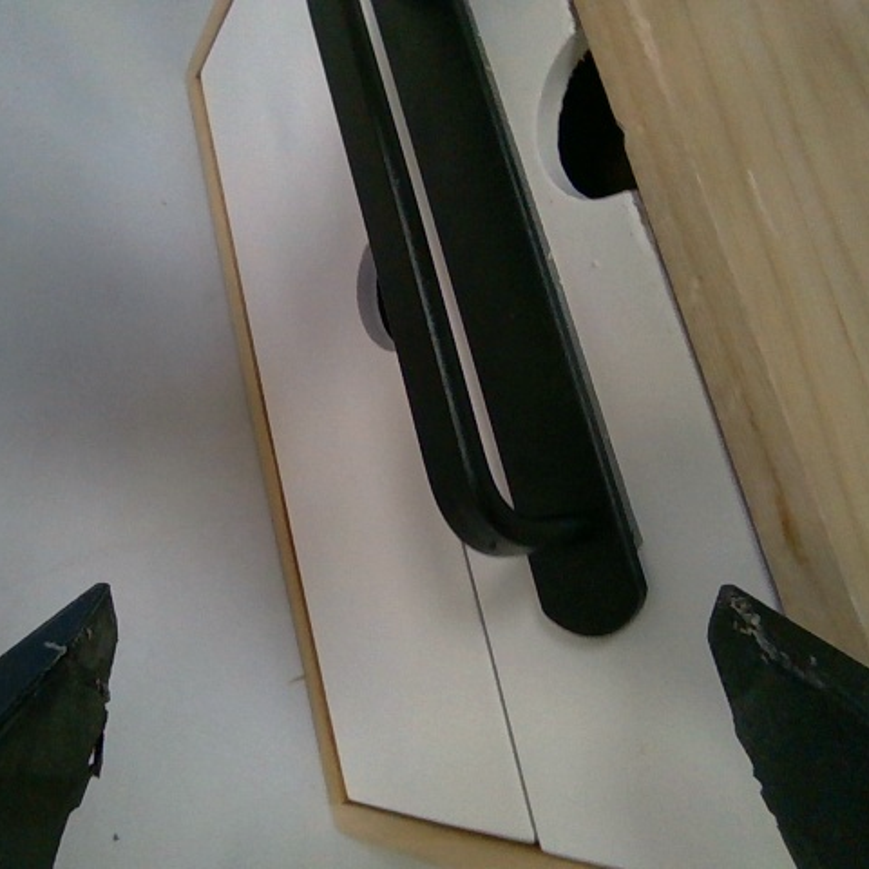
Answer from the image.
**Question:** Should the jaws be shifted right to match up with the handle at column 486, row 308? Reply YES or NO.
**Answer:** YES.

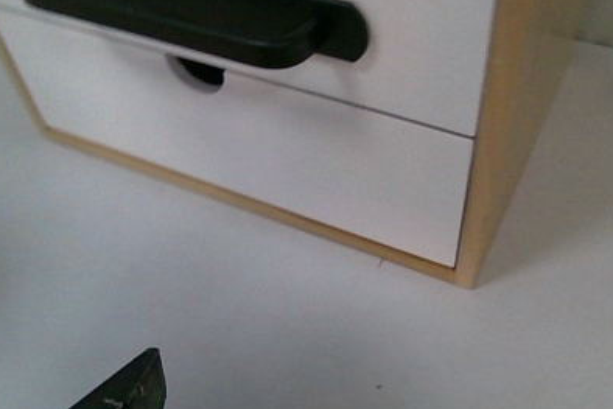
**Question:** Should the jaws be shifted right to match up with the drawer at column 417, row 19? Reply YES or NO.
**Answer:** YES.

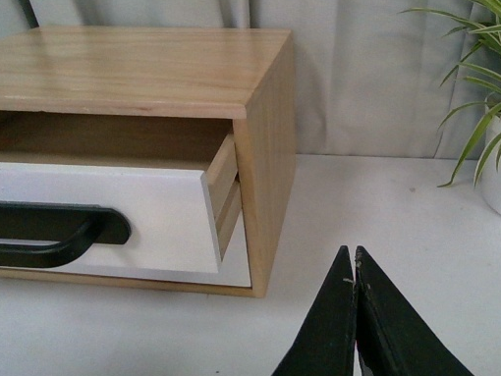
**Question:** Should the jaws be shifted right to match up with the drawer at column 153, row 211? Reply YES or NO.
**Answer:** NO.

